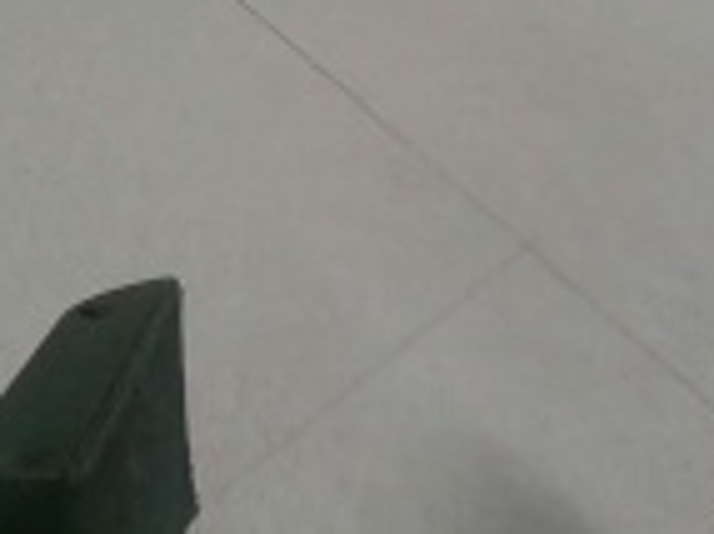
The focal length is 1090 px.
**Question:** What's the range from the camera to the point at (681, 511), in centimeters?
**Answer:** 13.9 centimeters.

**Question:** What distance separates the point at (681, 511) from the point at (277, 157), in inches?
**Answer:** About 3.2 inches, straight-line.

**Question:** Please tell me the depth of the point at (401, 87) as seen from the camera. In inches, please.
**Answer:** I'd estimate 7.1 inches.

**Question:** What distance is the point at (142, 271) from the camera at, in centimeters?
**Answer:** Around 16.3 centimeters.

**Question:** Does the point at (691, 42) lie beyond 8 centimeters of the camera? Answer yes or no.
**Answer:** Yes.

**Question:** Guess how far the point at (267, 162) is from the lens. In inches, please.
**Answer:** The camera is 6.8 inches from the point at (267, 162).

